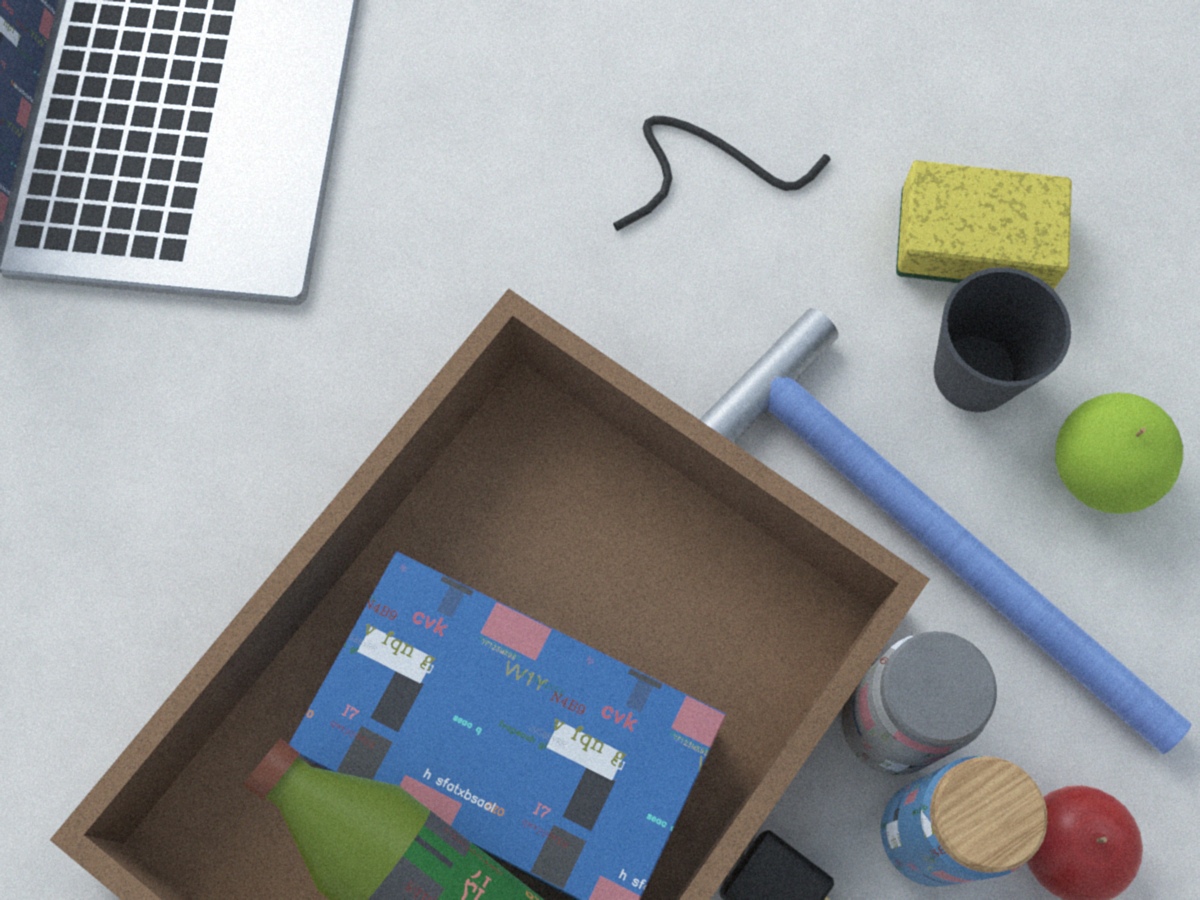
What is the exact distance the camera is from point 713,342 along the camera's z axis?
0.968 metres

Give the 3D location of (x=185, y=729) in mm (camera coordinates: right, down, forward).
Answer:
(-232, 156, 836)

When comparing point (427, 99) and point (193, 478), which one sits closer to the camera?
point (193, 478)

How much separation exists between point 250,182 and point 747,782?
502mm

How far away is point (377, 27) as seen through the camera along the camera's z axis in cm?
104.1

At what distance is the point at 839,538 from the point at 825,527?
1.0 cm

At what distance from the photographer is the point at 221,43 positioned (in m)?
1.021

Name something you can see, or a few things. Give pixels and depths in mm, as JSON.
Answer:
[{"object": "sponge", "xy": [982, 222], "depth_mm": 953}]

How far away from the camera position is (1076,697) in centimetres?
89.7

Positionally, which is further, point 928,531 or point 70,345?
point 70,345

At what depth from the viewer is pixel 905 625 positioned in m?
0.910

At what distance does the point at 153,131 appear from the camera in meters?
1.001

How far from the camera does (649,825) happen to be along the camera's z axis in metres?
0.805

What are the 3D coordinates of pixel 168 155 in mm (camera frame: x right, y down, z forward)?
(-287, -196, 995)

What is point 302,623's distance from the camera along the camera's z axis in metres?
0.904

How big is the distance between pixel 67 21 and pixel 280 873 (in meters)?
0.592

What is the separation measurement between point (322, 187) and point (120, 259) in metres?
0.138
